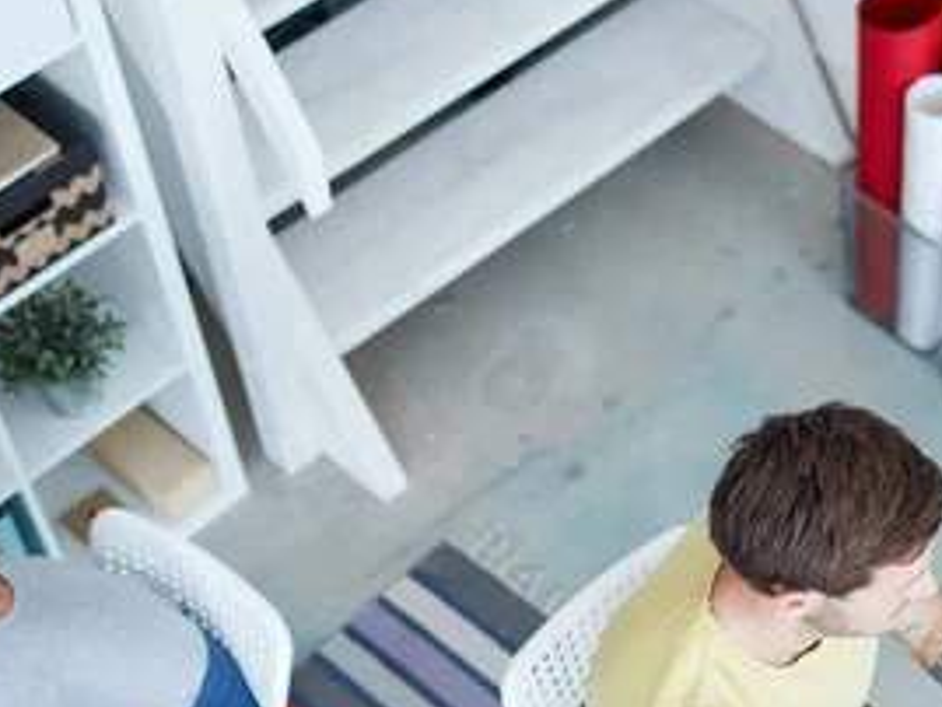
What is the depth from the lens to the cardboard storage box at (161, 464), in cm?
340.2
